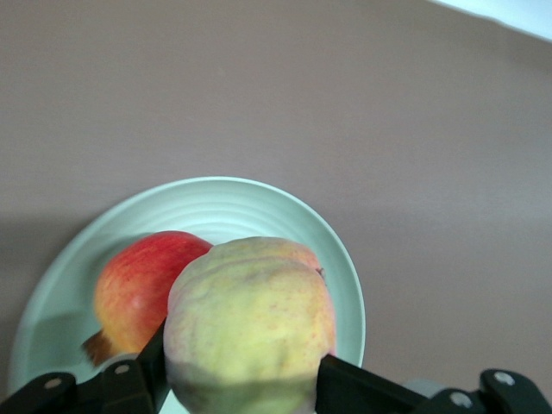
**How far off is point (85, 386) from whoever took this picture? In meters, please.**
0.108 meters

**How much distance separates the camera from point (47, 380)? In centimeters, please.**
10.2 centimeters

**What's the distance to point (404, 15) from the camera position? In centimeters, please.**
34.6 centimeters

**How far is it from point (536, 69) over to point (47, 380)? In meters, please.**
0.580 meters

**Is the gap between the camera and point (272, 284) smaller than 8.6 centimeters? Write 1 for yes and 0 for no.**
0

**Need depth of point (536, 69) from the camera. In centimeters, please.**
43.6 centimeters

